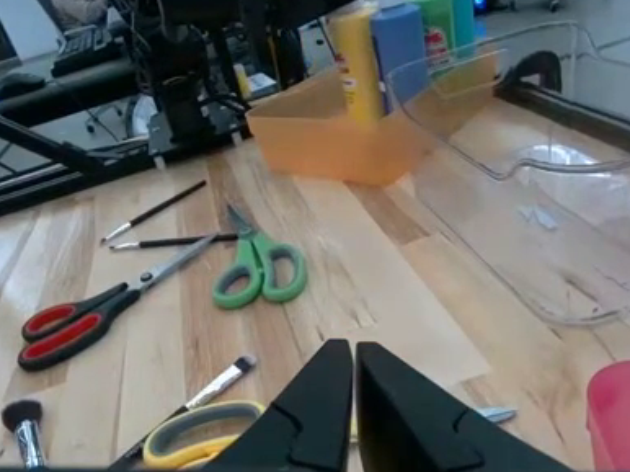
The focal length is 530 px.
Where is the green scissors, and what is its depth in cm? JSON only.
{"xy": [261, 252], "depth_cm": 44.8}
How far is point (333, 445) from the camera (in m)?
0.065
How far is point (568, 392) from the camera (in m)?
0.271
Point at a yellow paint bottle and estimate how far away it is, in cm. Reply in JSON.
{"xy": [348, 22], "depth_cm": 48.6}
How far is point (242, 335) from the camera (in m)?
0.373
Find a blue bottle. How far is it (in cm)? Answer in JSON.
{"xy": [395, 23], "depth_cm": 48.5}
